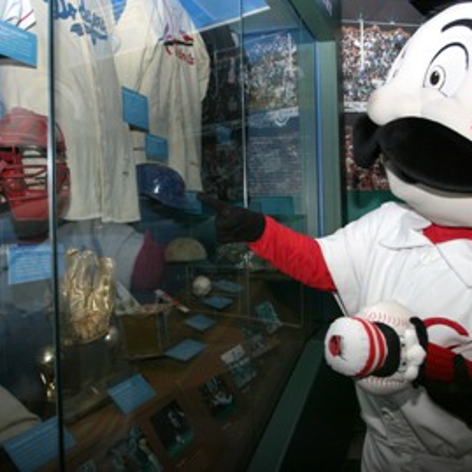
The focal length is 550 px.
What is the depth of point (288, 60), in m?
2.516
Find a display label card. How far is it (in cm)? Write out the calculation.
Position in the image: (32, 262)
Endpoints: (7, 267), (62, 257)
Span in pixels = √((62 - 7)² + (267 - 257)²) = 56 px
Physical span ≈ 12.9 cm
Distance = focal length · physical span / span in pixels = 550 · 12.9 / 56 = 126.7 cm
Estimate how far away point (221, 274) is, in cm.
207.2
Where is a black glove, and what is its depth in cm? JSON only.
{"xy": [460, 395], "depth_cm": 106.7}
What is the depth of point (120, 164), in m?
1.657
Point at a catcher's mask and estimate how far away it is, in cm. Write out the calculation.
Position in the image: (28, 169)
Endpoints: (18, 107), (37, 234)
Span in pixels = √((37 - 18)² + (234 - 107)²) = 128 px
Physical span ≈ 30.7 cm
Distance = focal length · physical span / span in pixels = 550 · 30.7 / 128 = 131.9 cm
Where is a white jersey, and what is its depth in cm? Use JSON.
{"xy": [165, 74], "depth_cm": 190.5}
